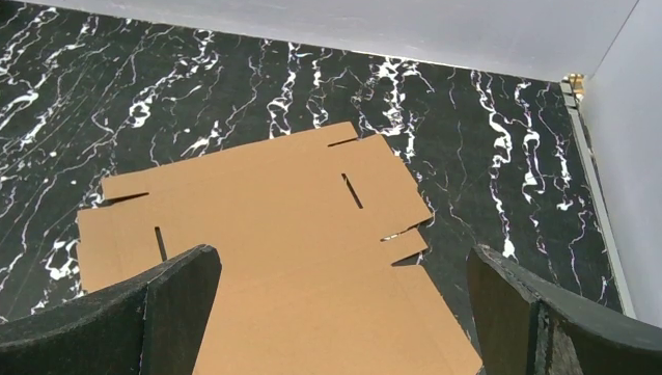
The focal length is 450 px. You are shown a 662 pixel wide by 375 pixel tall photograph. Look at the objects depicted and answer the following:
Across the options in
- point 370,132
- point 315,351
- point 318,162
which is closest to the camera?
point 315,351

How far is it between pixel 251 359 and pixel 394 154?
271 millimetres

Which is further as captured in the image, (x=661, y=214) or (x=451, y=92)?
(x=451, y=92)

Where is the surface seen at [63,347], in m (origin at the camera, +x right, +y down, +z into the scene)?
(-0.043, 0.026, 0.074)

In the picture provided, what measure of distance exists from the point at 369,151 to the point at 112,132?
0.944 ft

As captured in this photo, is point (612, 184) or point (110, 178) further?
point (612, 184)

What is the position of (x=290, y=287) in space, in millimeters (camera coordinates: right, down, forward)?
(-37, 91, 413)

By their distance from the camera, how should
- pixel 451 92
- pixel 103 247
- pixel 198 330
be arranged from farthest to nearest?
pixel 451 92 > pixel 103 247 > pixel 198 330

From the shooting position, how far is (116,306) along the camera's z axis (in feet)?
0.303

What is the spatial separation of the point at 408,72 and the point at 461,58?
86mm

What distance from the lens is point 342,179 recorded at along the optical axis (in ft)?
1.617

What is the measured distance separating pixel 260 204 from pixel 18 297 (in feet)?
0.721

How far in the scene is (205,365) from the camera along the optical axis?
366mm

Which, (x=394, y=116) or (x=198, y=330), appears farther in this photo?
(x=394, y=116)

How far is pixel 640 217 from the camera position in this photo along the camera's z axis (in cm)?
47.2

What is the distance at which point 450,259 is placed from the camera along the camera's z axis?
0.441 metres

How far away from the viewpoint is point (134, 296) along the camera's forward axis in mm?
99

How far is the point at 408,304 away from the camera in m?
0.407

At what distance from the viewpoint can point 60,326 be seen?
0.081 metres

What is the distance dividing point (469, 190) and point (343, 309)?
0.202m

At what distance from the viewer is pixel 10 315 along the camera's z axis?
38.4 cm

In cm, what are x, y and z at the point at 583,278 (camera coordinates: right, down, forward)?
(25.7, 9.3, 43.5)

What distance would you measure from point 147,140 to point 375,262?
286 mm
